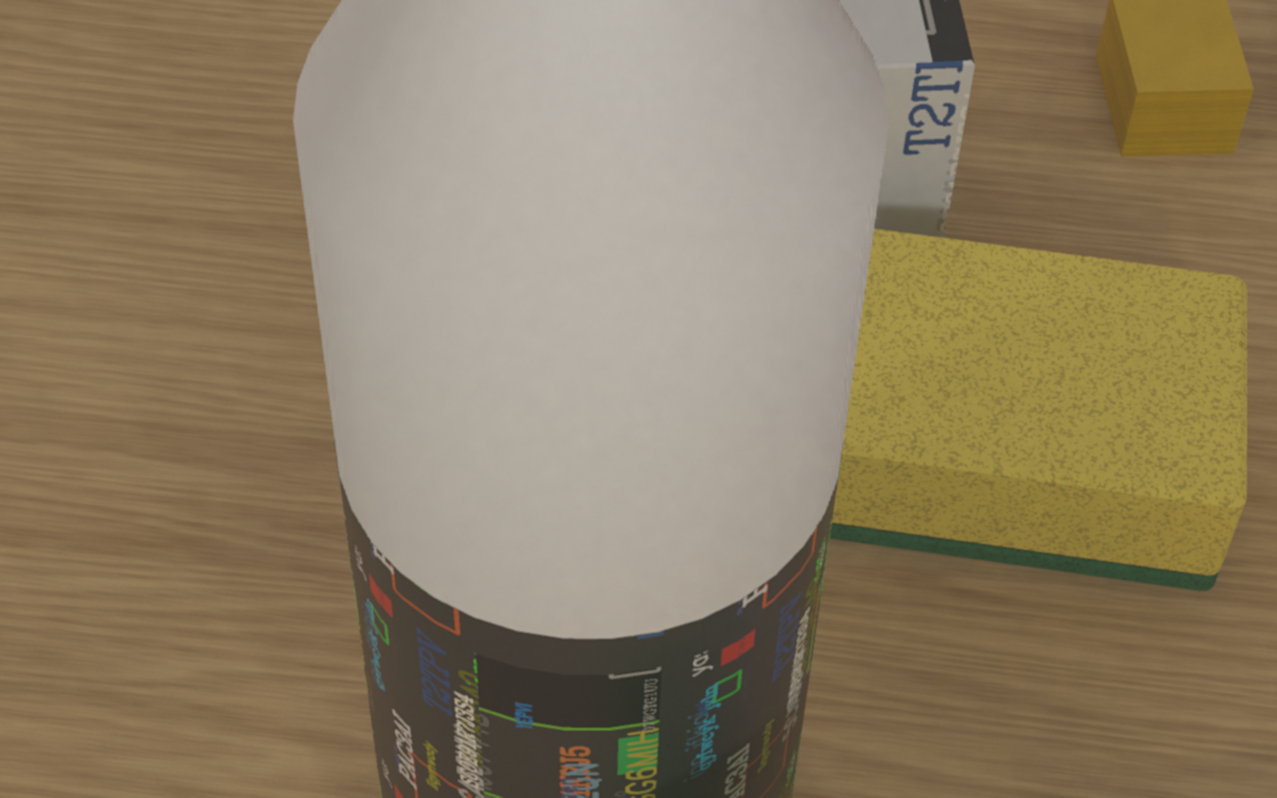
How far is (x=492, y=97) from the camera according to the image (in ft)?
1.040

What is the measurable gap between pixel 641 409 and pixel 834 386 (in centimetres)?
4.3

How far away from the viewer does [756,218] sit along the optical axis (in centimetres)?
32.8

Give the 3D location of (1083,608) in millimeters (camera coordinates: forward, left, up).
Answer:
(580, -108, -51)

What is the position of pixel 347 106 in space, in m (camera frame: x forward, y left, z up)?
(0.335, 0.041, 0.041)

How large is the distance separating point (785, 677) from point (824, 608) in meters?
0.147

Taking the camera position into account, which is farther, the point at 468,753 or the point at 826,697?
the point at 826,697

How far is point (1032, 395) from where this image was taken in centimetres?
57.2

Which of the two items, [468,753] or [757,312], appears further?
[468,753]

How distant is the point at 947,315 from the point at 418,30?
0.287 m

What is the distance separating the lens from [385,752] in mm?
464

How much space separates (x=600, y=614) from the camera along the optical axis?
383 mm

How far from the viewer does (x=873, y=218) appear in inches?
14.02

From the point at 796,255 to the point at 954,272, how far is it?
0.878ft

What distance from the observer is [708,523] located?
0.370 m

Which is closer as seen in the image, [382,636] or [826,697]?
[382,636]

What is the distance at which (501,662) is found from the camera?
399 millimetres

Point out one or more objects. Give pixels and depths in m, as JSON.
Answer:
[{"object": "sponge", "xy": [1047, 411], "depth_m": 0.569}]
